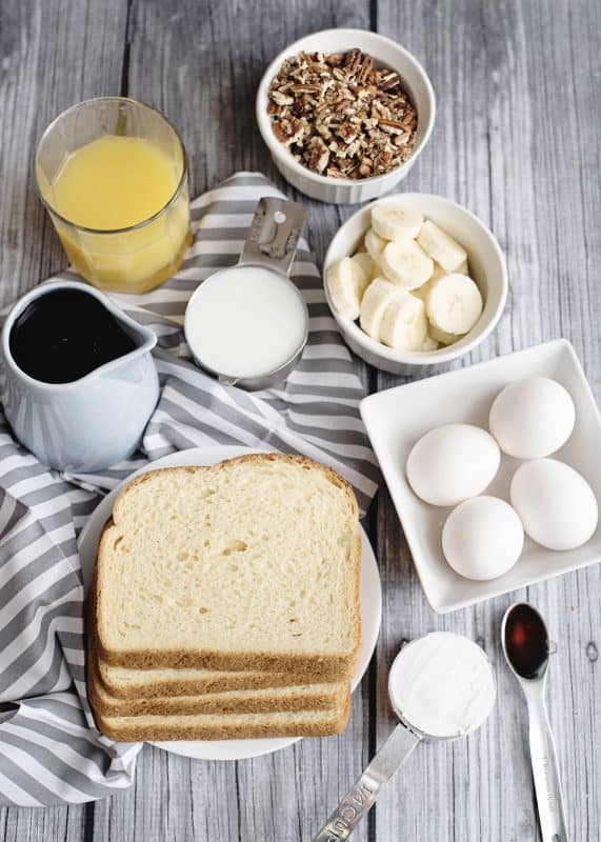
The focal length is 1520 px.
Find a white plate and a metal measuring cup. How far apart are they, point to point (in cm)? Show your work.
White plate: at (365, 603), depth ≈ 79.9 cm
Metal measuring cup: at (277, 261), depth ≈ 84.5 cm
Difference in the image plane ≈ 19.1 cm
Depth difference = 84.5 − 79.9 = 4.6 cm
Distance = √(difference in the image plane² + depth difference²) = √(19.1² + 4.6²) = 19.6 cm
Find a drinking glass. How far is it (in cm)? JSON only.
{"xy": [132, 242], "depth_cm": 80.8}
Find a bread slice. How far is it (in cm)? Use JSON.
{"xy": [233, 569], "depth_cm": 78.7}
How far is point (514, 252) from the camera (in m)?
0.88
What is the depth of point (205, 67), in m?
0.90
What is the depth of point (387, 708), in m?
0.81
